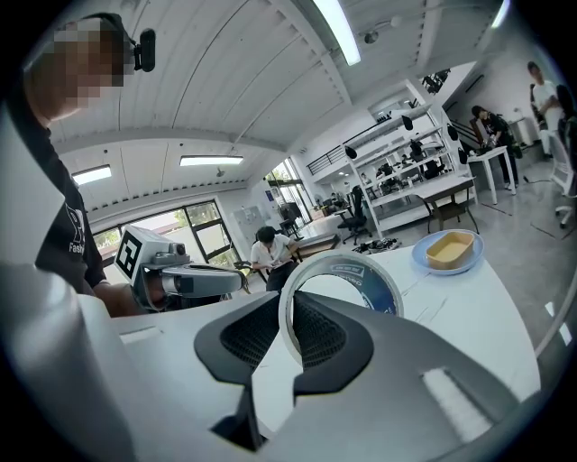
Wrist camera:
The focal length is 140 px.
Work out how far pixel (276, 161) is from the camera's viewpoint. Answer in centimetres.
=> ~364.5 centimetres.
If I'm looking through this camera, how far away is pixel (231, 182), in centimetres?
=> ~404.7 centimetres.
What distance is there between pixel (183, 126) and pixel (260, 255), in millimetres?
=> ~2121 millimetres.
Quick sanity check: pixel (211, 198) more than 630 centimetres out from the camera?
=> No.
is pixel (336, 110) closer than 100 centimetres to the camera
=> No.
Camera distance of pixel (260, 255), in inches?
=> ~64.4 inches.
